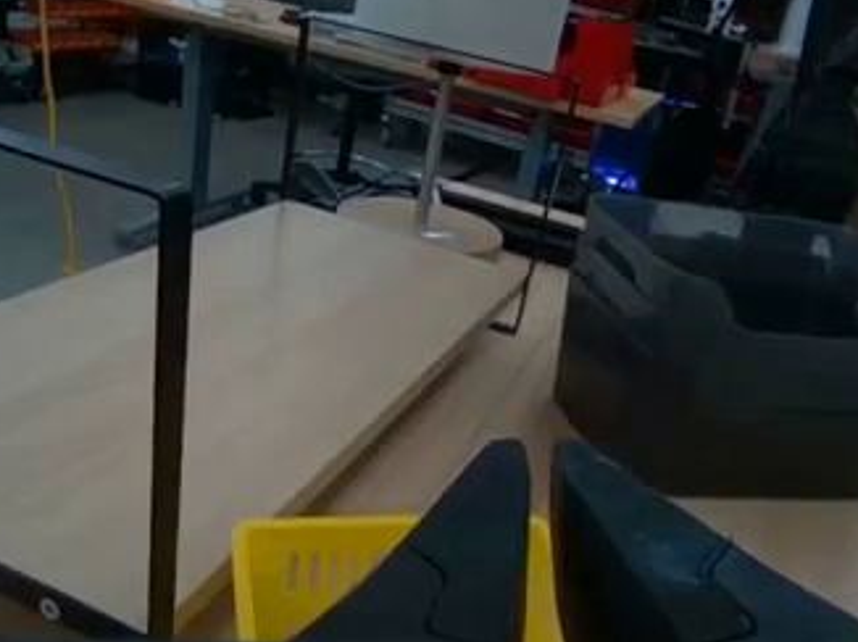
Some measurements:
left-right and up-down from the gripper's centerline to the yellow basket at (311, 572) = 0.066 m to the left, 0.123 m down
